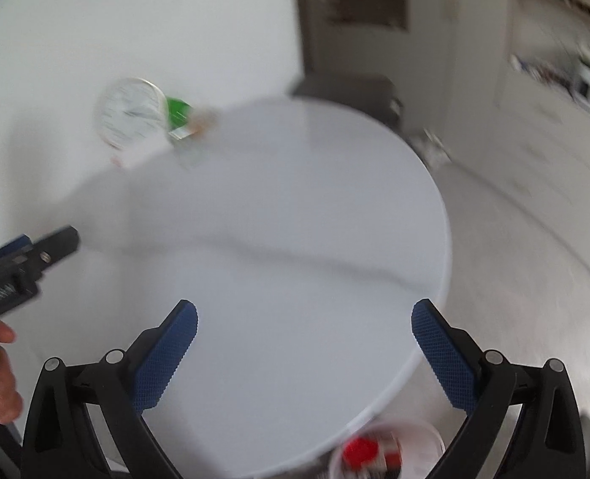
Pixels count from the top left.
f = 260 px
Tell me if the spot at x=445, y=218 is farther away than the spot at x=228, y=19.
No.
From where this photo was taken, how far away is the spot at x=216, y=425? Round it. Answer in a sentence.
From where the picture was taken, the spot at x=216, y=425 is about 28cm away.
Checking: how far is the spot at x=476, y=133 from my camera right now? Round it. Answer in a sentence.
The camera is separated from the spot at x=476, y=133 by 146cm.
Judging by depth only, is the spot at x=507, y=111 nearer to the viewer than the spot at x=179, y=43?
No.
